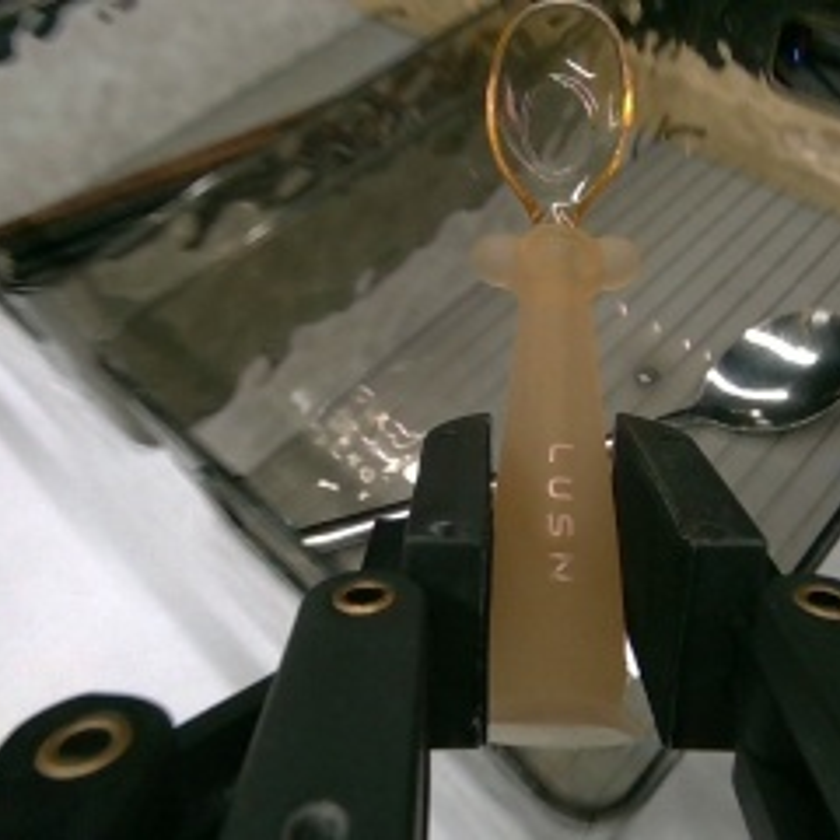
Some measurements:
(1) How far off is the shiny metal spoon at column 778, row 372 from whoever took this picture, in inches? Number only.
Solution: 8.9
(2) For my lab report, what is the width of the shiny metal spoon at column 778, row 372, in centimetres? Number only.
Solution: 3.3
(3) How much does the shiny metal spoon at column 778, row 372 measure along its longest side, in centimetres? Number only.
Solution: 4.8
